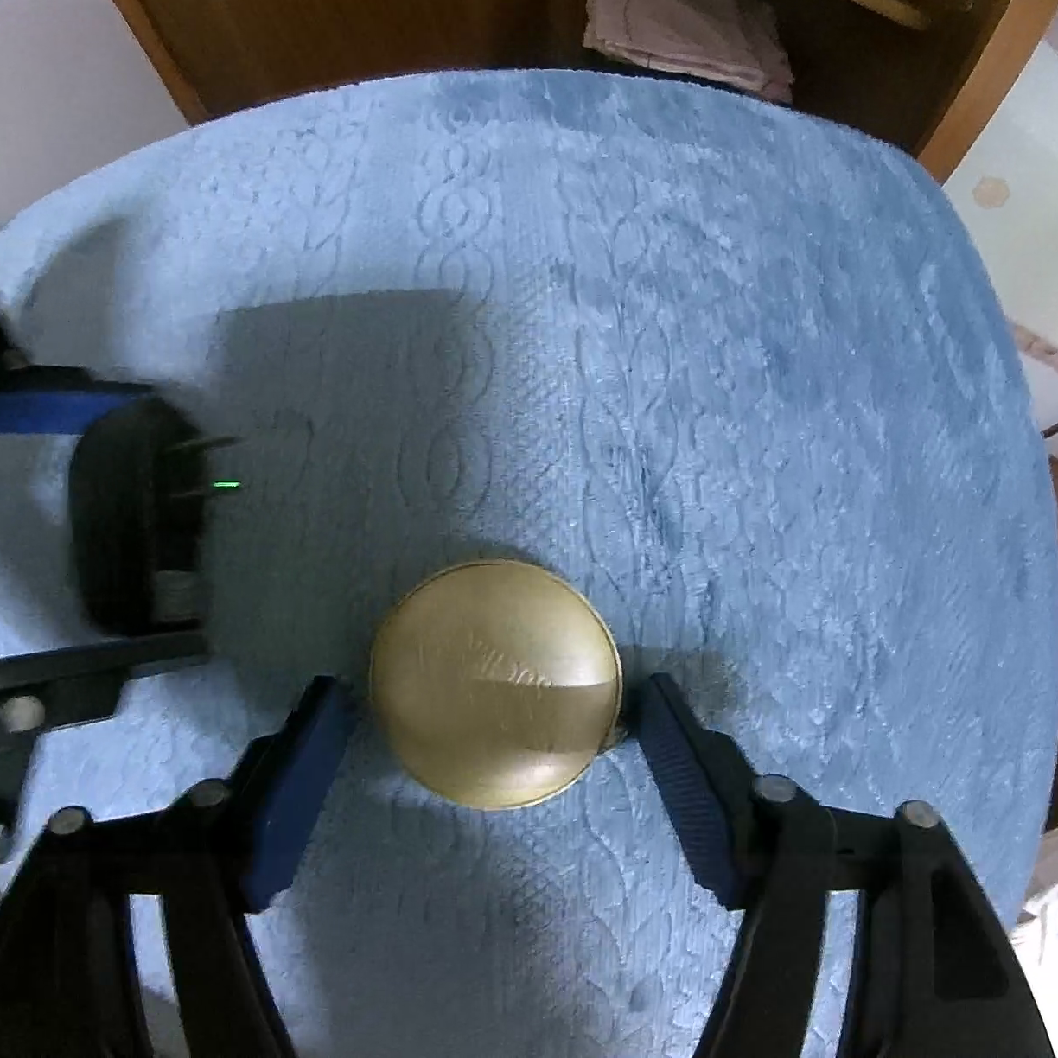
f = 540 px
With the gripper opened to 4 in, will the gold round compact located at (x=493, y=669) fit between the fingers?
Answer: yes
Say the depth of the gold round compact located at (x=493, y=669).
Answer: 103 mm
